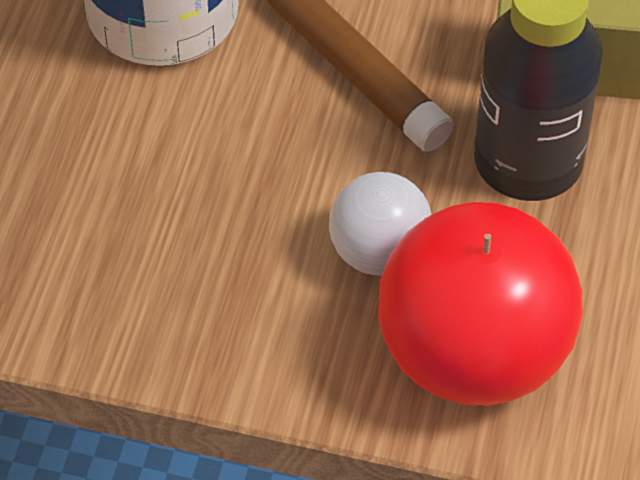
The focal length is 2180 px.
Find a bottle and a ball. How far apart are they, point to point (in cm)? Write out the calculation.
Bottle: at (537, 98), depth ≈ 87.9 cm
Ball: at (374, 218), depth ≈ 88.4 cm
Difference in the image plane ≈ 8.1 cm
Depth difference = 88.4 − 87.9 = 0.5 cm
Straight-line distance = √(difference in the image plane² + depth difference²) = √(8.1² + 0.5²) = 8.1 cm
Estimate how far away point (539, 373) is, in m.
0.843
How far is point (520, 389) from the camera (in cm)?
84.6
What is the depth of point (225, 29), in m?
0.977
